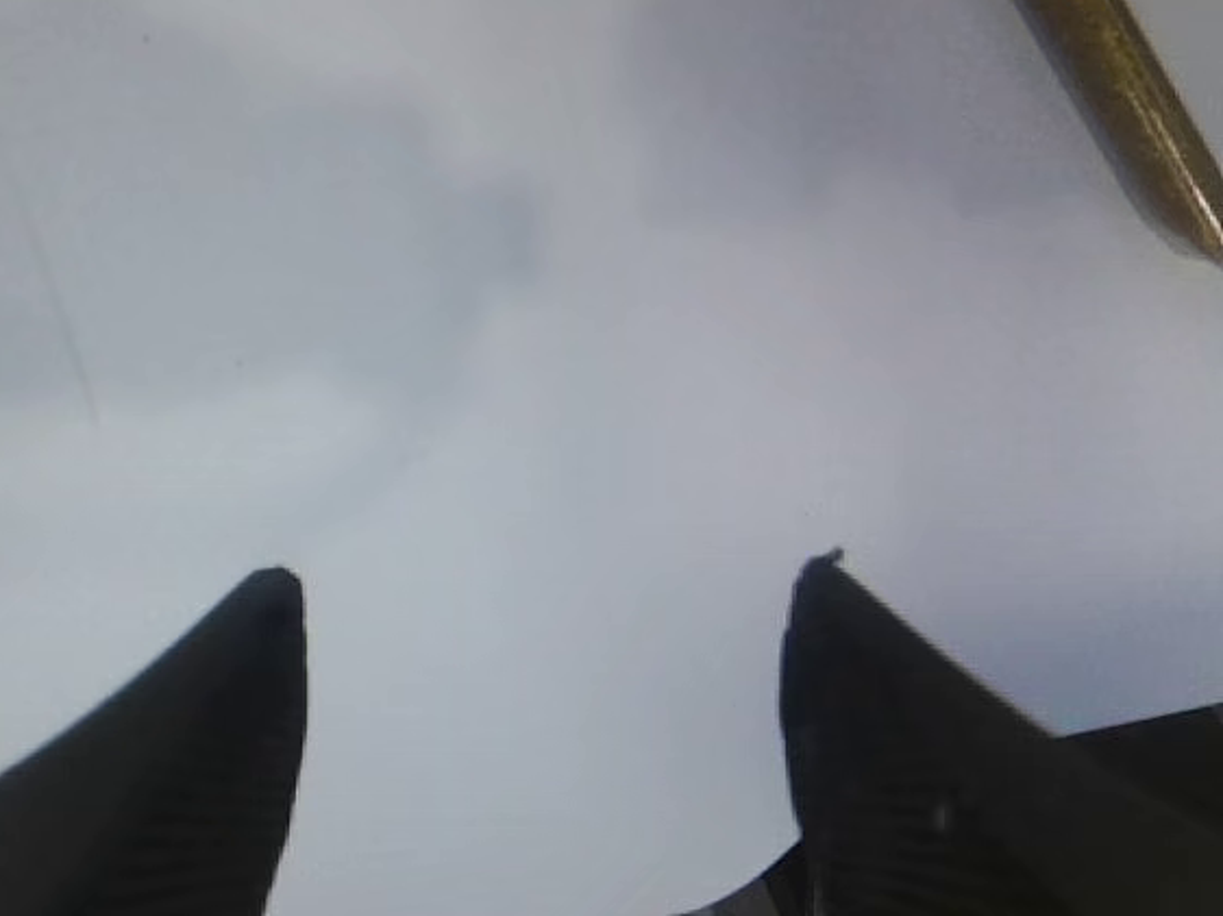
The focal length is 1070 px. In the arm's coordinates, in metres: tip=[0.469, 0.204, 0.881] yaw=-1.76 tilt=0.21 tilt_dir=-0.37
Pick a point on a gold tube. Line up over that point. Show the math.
Gold tube: at (1104, 59)
Where the gripper would land: (521, 425)
Offset right in the image ~ 0.114 m
Offset up in the image ~ 0.075 m
Image right, in the arm's axes = (cos(yaw), sin(yaw)) = (cos(-1.76), sin(-1.76)) = (-0.188, -0.982)
Image up, in the arm's axes = (-sin(yaw), cos(yaw)) = (0.982, -0.188)
Move = offset right * image right + offset up * image up = 0.114 * (-0.188, -0.982) + 0.075 * (0.982, -0.188) = (0.052, -0.126) m
New position = tip + move = (0.469, 0.204) + (0.052, -0.126) = (0.521, 0.078) m
Distance to move = sqrt(0.052**2 + (-0.126)**2) = 0.136 m
Lined up before the move (within 0.02 m)? 0.136 >= 0.02, so no
